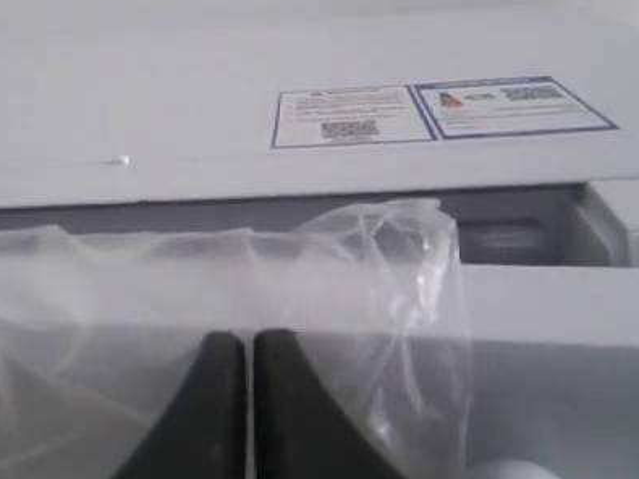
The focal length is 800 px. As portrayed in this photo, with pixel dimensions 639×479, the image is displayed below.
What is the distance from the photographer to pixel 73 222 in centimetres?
18.5

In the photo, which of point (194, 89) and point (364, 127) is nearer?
point (364, 127)

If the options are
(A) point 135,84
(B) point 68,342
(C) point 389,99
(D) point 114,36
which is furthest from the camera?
(D) point 114,36

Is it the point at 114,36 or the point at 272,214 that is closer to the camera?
the point at 272,214

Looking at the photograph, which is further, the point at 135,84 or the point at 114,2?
the point at 114,2

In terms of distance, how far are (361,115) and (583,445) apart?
133mm

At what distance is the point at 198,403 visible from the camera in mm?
94

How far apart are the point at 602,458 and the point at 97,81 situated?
24.0cm

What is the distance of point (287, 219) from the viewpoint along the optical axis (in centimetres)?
18.5

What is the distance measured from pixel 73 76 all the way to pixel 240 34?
4.04 inches

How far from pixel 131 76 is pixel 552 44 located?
0.168 m

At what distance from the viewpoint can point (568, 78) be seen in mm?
268

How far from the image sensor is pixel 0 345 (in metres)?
0.130

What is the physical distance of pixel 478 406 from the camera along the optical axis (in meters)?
0.129

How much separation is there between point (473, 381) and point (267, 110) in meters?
0.145

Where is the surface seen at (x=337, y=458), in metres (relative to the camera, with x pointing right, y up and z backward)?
(0.002, -0.022, -0.084)

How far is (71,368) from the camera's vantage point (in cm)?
12.9

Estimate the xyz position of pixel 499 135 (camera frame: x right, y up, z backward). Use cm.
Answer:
(4.8, 2.8, -21.6)

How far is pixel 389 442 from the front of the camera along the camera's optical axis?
130mm

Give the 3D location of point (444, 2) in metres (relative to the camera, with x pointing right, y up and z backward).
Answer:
(0.068, 0.130, -0.435)

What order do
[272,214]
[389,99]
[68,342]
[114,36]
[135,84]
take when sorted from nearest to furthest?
[68,342], [272,214], [389,99], [135,84], [114,36]

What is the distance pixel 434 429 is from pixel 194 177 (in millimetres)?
94

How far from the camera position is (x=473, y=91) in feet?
0.852
